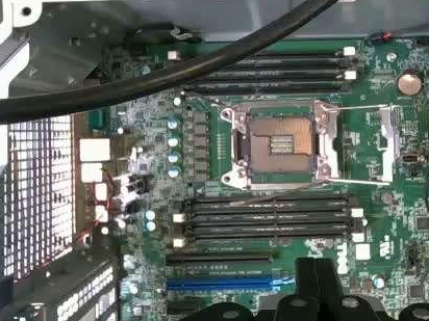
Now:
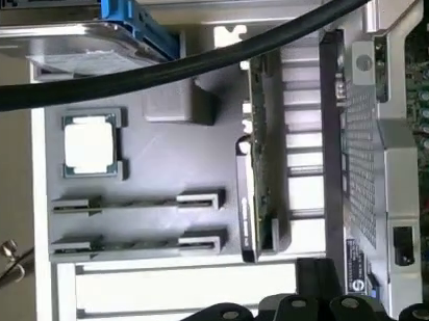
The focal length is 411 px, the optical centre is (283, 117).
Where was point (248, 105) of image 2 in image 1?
out of view
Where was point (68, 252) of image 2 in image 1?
out of view
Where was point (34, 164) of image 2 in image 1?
out of view
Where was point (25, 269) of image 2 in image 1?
out of view
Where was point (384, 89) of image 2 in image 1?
out of view
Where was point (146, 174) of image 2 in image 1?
out of view
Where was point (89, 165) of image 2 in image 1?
out of view
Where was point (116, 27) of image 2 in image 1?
out of view
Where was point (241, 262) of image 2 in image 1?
hidden
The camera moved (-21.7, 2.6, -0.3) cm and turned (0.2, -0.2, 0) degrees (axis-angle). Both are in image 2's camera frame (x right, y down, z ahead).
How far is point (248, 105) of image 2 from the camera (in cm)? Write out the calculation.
Same point in image 1: out of view, so can't triangulate
Depth ≈ 29.1 cm
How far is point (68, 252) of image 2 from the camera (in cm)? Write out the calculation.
Same point in image 1: out of view, so can't triangulate
Depth ≈ 34.4 cm
